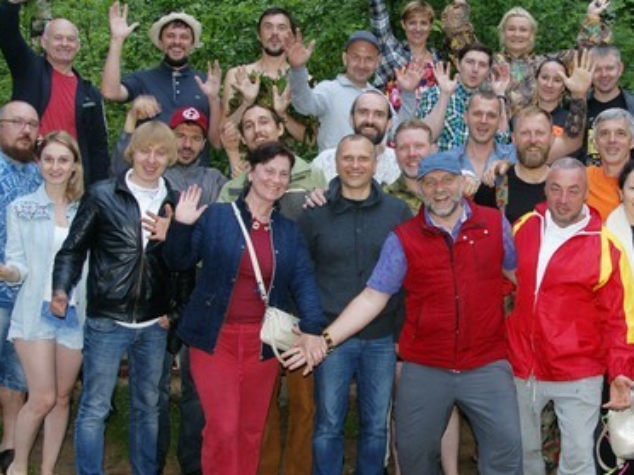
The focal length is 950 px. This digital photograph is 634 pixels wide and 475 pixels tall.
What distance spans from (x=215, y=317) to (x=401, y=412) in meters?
1.12

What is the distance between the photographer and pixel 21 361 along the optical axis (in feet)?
18.5

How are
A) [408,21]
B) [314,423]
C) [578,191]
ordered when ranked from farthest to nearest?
[408,21] → [314,423] → [578,191]

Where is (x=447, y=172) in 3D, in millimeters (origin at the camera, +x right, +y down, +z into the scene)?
(668, -331, 4792)

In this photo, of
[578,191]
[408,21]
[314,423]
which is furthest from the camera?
[408,21]

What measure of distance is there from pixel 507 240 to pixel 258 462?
6.43ft

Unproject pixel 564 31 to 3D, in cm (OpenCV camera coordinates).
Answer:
(289, -241, 1073)

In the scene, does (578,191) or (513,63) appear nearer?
(578,191)

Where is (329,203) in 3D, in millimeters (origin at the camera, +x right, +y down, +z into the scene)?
(77, -193, 5344)

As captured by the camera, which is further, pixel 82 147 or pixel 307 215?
pixel 82 147

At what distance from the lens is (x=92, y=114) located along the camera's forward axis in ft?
21.6

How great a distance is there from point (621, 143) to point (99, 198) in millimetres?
2893

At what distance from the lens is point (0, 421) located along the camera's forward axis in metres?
7.02

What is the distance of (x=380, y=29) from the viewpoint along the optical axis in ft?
24.5

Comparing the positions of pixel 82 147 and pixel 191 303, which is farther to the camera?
pixel 82 147

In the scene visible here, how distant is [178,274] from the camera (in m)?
5.45

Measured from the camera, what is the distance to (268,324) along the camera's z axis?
5.13 metres

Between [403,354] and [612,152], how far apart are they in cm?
166

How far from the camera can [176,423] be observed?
282 inches

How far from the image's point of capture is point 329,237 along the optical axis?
17.5 ft

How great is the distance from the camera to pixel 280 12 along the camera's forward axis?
21.6ft

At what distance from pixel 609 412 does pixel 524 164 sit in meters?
1.52

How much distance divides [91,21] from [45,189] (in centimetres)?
675
